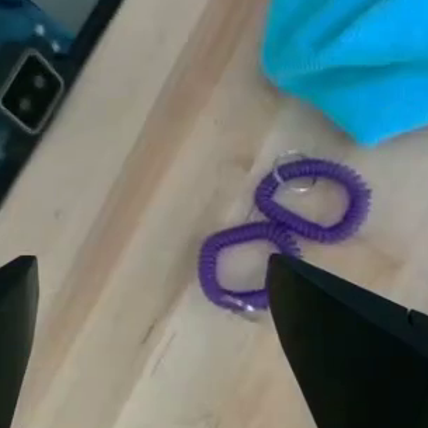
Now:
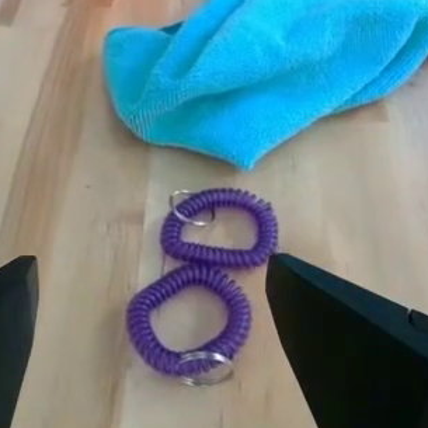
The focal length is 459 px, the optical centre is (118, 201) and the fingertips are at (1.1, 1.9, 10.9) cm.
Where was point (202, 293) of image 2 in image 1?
[271, 249]
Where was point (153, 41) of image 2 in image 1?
out of view
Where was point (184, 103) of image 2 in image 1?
[319, 70]
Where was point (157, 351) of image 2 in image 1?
[211, 283]
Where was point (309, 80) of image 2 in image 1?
out of view
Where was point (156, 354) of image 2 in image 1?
[209, 284]
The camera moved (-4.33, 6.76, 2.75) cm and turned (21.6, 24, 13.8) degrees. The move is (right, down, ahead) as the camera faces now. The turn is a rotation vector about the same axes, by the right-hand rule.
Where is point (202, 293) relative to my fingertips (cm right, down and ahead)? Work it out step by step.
Match in image 1: (271, 249)
Lens distortion: small
With the camera's turn undone = (271, 249) rotated by (-21.6, -24, -13.8) degrees = (108, 415)
Disparity in y = 415 − 293 = 122 px
Pixels from centre = 415 − 201 = 214 px
Depth = (focal length × move down − pixels from centre × move ahead) / disparity = (459 × 6.76 − 214 × 2.75) / 122 = (3102.84 − 588.5) / 122 = 2514.34 / 122 = 20.6 cm
Right of the camera = (x − centre x) × depth / focal length = (202 − 118) × 20.6 / 459 = 3.8 cm
Down from the camera = (y − centre y) × depth / focal length = (293 − 201) × 20.6 / 459 = 4.1 cm
From the fingertips = (right, down, depth) − fingertips = (3.8, 4.1, 20.6) − (1.1, 1.9, 10.9) = (2.7, 2.2, 9.7) cm
Is that point where the fingertips would close? no
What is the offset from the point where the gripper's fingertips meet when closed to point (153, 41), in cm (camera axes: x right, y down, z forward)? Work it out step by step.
Match in image 1: out of view, so can't triangulate
Depth ≈ 27.2 cm
Right of the camera = (x − centre x) × depth / focal length = (153 − 118) × 27.2 / 459 = 2.1 cm
Down from the camera = (y − centre y) × depth / focal length = (41 − 201) × 27.2 / 459 = -9.5 cm
From the fingertips = (right, down, depth) − fingertips = (2.1, -9.5, 27.2) − (1.1, 1.9, 10.9) = (1.0, -11.4, 16.3) cm
Is that point where the fingertips would close? no
